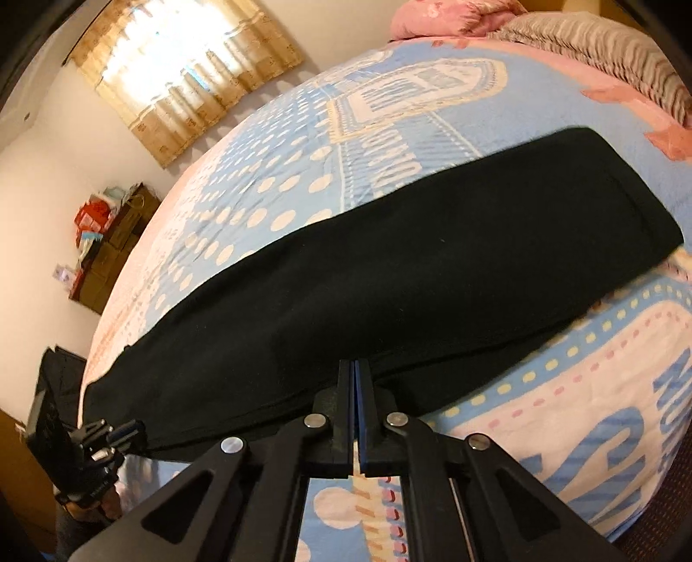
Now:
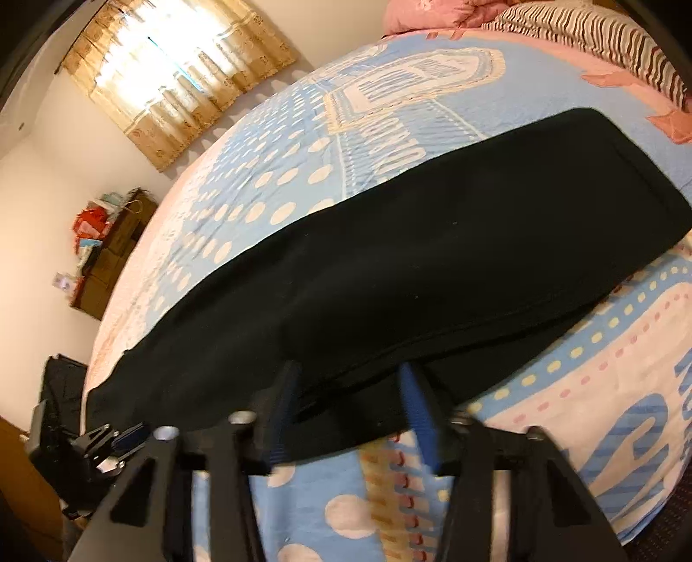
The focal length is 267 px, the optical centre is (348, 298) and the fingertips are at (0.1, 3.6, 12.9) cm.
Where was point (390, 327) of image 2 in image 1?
[379, 336]
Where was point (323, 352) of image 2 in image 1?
[318, 356]
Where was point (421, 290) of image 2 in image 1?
[410, 305]
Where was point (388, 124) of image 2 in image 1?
[388, 136]
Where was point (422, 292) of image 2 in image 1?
[411, 306]
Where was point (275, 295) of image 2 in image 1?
[272, 303]
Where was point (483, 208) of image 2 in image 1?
[470, 227]
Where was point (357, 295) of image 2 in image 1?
[349, 306]
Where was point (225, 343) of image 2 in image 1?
[227, 345]
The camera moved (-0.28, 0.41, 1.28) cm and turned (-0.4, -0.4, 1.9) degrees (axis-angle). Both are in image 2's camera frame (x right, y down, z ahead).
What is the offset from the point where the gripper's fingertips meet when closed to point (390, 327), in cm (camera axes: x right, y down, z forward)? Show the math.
In image 1: (379, 336)
Lens distortion: small
With the camera's turn undone = (379, 336) rotated by (0.4, 0.4, -1.9) degrees = (382, 333)
Disparity in x = 382 - 390 = -8 px, too small to triangulate
Estimated depth: about 12.6 cm
Right of the camera = (x - centre x) * depth / focal length = (390 - 348) * 12.6 / 267 = 2.0 cm
Down from the camera = (y - centre y) * depth / focal length = (327 - 298) * 12.6 / 267 = 1.4 cm
From the fingertips = (right, down, depth) - fingertips = (2.0, 1.4, 12.6) - (0.1, 3.6, 12.9) = (1.9, -2.2, -0.3) cm
Between the fingers? no
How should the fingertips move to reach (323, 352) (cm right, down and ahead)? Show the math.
In image 1: (318, 356)
Lens distortion: small
With the camera's turn undone = (318, 356) rotated by (0.4, 0.4, -1.9) degrees = (322, 355)
Disparity in y = 355 - 352 = 3 px, too small to triangulate
Estimated depth: about 13.8 cm
Right of the camera = (x - centre x) * depth / focal length = (323 - 348) * 13.8 / 267 = -1.3 cm
Down from the camera = (y - centre y) * depth / focal length = (352 - 298) * 13.8 / 267 = 2.8 cm
From the fingertips = (right, down, depth) - fingertips = (-1.3, 2.8, 13.8) - (0.1, 3.6, 12.9) = (-1.4, -0.8, 0.9) cm
Between the fingers? maybe
